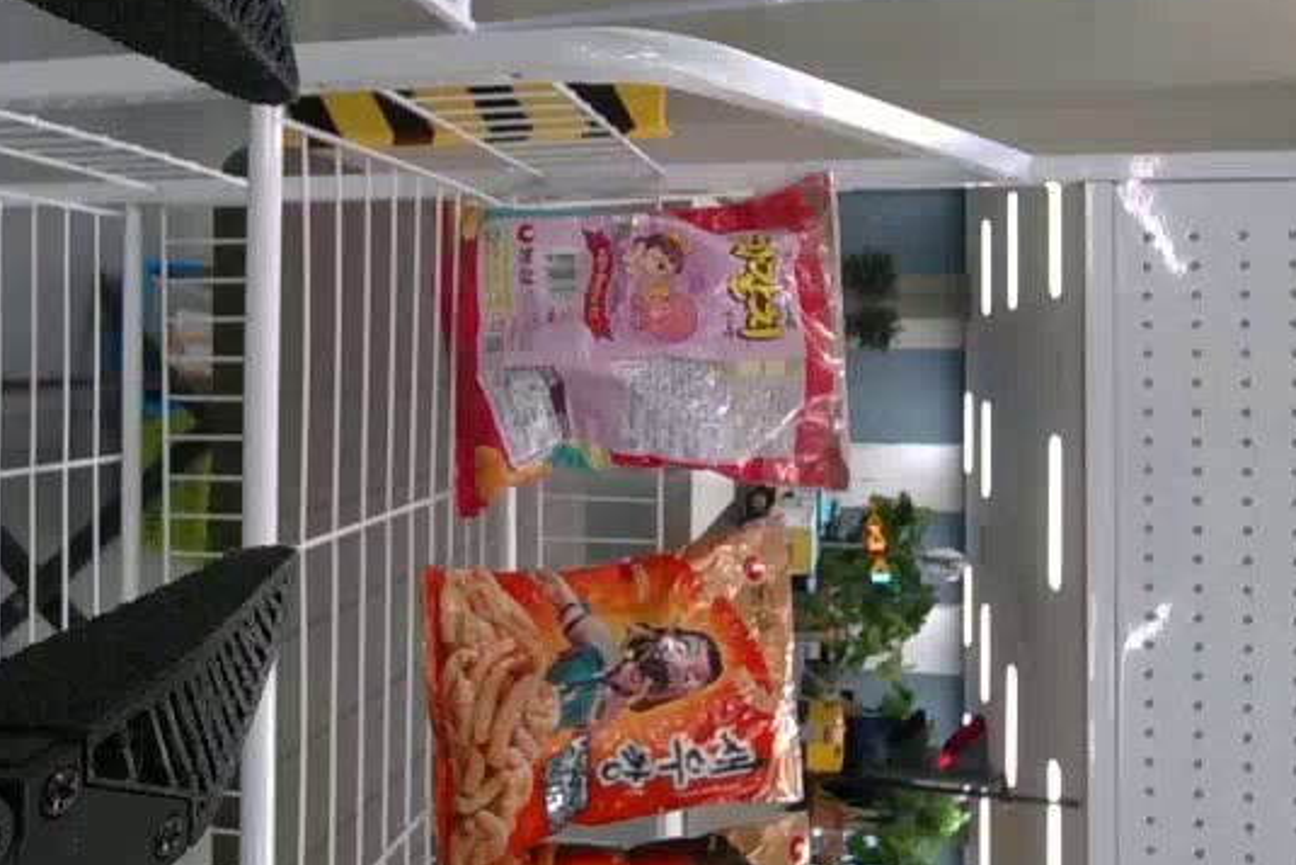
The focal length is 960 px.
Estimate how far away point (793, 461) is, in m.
0.53
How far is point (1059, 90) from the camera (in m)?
1.49
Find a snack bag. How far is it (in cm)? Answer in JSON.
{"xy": [623, 689], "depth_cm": 50.5}
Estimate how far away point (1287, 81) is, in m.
1.42
